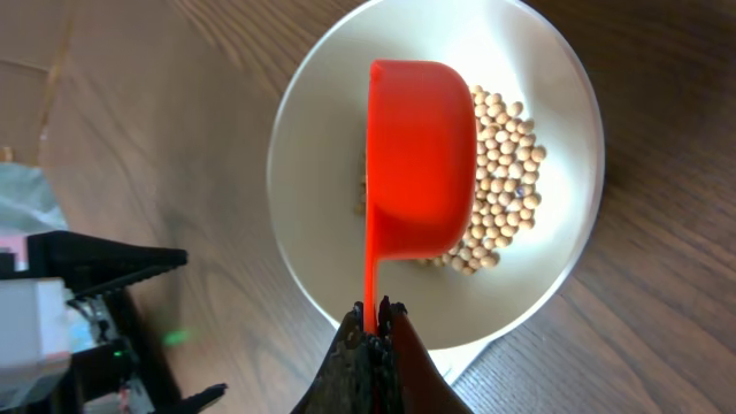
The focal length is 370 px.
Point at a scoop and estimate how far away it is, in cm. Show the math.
Location: (420, 137)
Opposite edges: (366, 196), (472, 198)
Span in pixels = √((472 - 366)² + (198 - 196)²) = 106 px
Actual span ≈ 2.7 cm
Distance = focal length × actual span / span in pixels = 370 × 2.7 / 106 = 9.4 cm
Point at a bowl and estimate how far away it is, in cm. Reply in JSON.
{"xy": [487, 36], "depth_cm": 16.6}
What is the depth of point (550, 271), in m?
0.15
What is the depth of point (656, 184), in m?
0.20
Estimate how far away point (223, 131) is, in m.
0.41
